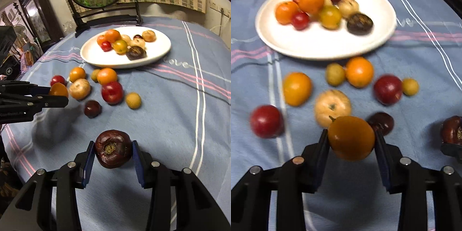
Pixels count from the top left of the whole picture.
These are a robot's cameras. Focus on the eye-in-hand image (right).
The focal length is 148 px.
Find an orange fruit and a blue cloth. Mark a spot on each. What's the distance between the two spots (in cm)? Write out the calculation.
Orange fruit: at (351, 138), depth ≈ 10.0 cm
Blue cloth: at (423, 77), depth ≈ 21.9 cm
Gap in the image plane ≈ 13.2 cm
Depth gap = 21.9 - 10.0 = 11.9 cm
Straight-line distance = √(gap in the image plane² + depth gap²) = √(13.2² + 11.9²) = 17.8 cm
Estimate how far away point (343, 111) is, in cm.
16.2
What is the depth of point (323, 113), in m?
0.158
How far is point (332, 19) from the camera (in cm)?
21.2
